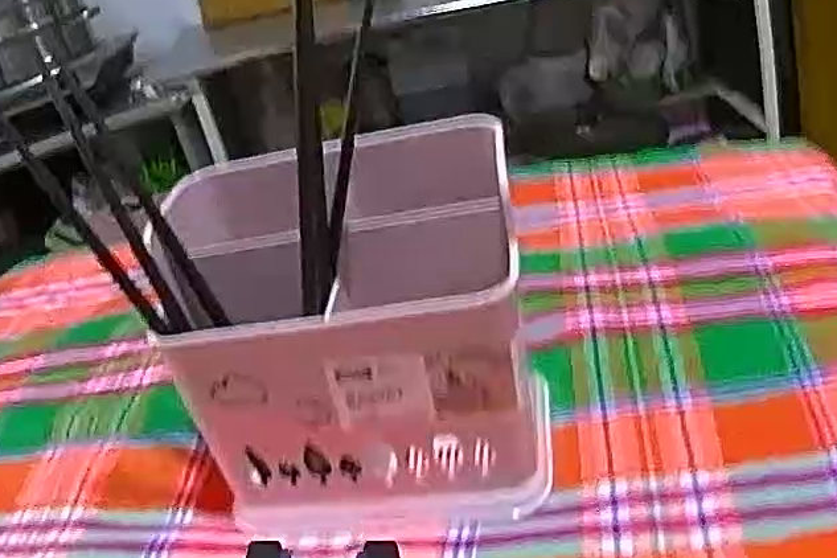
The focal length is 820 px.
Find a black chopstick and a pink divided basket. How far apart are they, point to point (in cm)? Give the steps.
Black chopstick: at (337, 206), depth ≈ 31.8 cm
Pink divided basket: at (389, 410), depth ≈ 32.0 cm
Difference across the image ≈ 8.3 cm
Depth difference = 32.0 - 31.8 = 0.2 cm
Straight-line distance = sqrt(difference across the image^2 + depth difference^2) = sqrt(8.3^2 + 0.2^2) = 8.3 cm
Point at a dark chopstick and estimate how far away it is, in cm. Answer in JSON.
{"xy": [184, 267], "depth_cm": 34.2}
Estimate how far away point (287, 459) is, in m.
0.349
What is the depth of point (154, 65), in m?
1.452
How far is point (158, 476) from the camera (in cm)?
42.1
